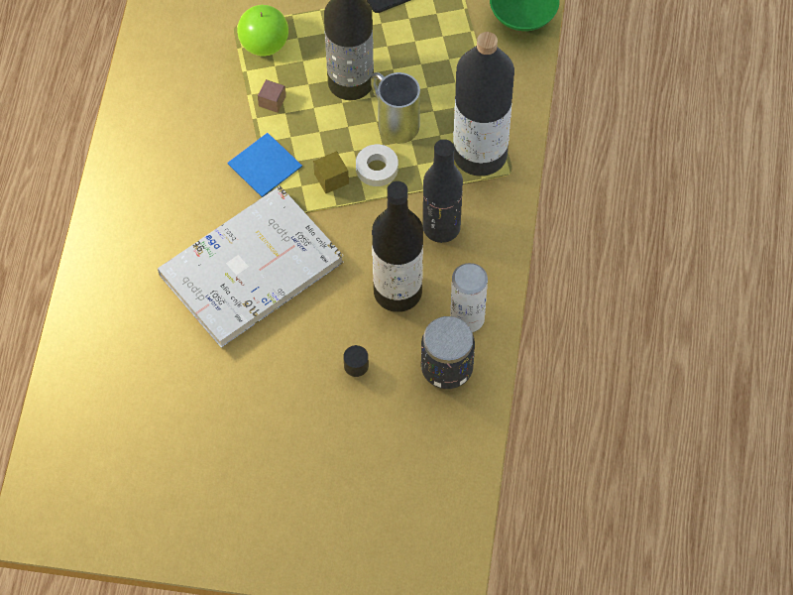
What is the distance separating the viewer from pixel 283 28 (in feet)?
10.908

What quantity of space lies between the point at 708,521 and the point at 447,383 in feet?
2.950

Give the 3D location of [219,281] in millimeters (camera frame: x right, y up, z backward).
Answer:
(-273, 25, -3143)

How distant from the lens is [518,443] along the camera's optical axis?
12.551 feet

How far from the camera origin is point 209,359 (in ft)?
10.192

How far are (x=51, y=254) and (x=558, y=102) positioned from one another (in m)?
1.078

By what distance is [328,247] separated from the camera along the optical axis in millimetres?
3171

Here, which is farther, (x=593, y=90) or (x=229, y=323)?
(x=593, y=90)

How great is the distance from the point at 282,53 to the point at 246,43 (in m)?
0.074

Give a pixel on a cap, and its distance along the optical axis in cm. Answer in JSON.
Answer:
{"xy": [356, 361], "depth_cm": 306.9}

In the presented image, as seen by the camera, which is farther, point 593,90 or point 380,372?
point 593,90

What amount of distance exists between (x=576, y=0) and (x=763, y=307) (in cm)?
81.0

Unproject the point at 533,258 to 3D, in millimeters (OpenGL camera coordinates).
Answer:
(271, 77, -4014)

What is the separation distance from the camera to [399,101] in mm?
3294

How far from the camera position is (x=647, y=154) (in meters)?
4.128

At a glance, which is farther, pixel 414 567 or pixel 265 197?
pixel 265 197

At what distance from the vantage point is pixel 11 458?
9.940 ft

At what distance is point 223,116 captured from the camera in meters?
3.316
